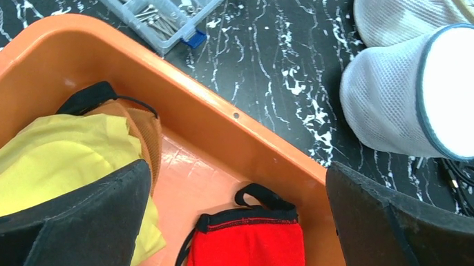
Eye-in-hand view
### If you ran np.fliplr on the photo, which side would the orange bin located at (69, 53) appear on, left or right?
right

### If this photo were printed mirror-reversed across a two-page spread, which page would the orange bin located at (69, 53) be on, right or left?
right

